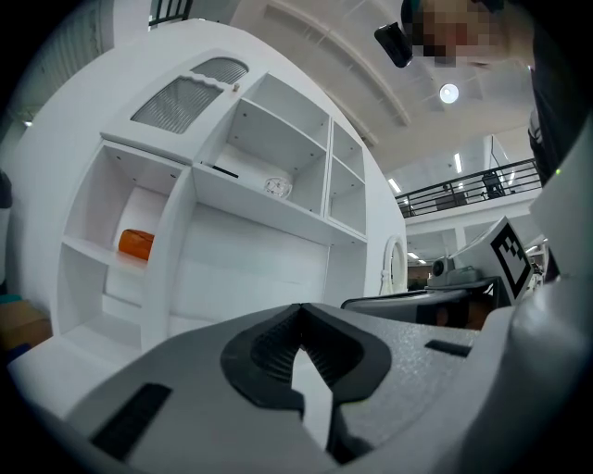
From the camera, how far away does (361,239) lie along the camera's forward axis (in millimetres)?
580

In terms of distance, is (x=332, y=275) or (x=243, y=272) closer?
(x=243, y=272)

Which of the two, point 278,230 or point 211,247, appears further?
point 278,230

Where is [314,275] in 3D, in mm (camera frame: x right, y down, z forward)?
(90, 208, 717)

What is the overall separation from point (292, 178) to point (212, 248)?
51.8 cm

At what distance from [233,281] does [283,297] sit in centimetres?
23.1

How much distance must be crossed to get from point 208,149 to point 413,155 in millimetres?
5620

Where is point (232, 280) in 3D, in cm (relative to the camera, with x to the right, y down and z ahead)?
(-25.2, 17.0, 49.8)

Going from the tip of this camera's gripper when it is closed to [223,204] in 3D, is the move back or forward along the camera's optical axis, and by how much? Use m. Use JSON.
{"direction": "forward", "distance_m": 0.336}

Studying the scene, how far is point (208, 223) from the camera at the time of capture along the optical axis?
47.6cm

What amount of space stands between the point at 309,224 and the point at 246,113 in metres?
0.477

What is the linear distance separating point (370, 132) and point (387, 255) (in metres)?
4.269

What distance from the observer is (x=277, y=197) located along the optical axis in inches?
14.88

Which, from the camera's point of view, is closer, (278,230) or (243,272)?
(243,272)

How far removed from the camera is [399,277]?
1.447 m

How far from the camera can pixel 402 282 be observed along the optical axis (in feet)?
4.613

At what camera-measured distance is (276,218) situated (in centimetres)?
50.3

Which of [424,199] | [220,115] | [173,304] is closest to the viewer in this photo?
[220,115]

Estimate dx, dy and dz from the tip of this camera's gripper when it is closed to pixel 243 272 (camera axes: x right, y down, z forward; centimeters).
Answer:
(-22.3, 9.2, 41.5)

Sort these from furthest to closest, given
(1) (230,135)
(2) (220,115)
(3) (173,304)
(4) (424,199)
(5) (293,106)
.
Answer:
(4) (424,199)
(5) (293,106)
(1) (230,135)
(3) (173,304)
(2) (220,115)

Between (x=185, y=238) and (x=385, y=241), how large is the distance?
62.84 inches

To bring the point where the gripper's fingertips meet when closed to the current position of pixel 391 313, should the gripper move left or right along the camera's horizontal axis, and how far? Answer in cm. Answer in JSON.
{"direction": "right", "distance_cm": 6.0}

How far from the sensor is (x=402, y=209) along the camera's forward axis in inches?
133.90

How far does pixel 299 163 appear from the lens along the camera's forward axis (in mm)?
622

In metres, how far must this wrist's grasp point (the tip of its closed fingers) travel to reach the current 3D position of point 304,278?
0.592

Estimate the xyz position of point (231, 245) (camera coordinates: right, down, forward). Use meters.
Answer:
(-0.258, 0.038, 0.514)

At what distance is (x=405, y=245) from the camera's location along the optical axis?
168.4cm
